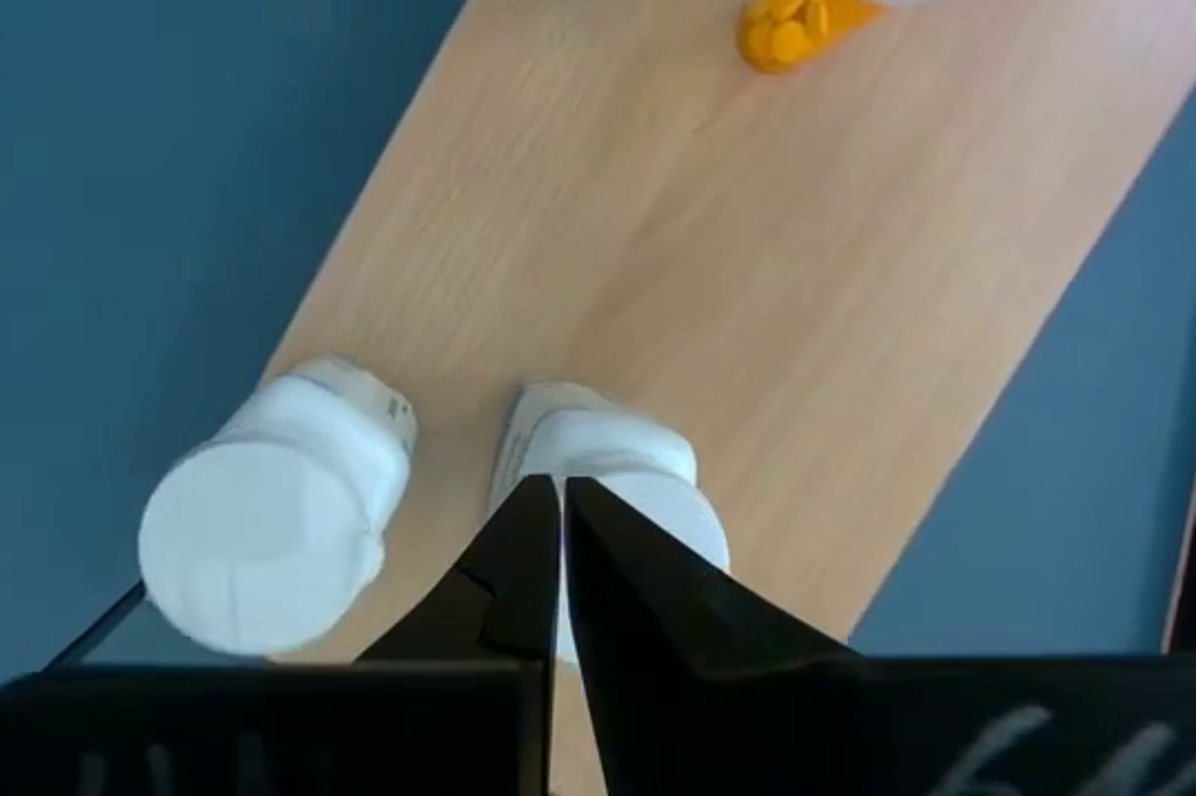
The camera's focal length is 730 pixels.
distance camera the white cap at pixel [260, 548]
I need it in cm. 11.7 centimeters
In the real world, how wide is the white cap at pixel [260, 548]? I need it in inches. 1.4 inches
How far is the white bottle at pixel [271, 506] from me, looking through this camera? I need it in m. 0.119 meters
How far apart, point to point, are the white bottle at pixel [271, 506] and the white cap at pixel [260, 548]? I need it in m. 0.007 meters
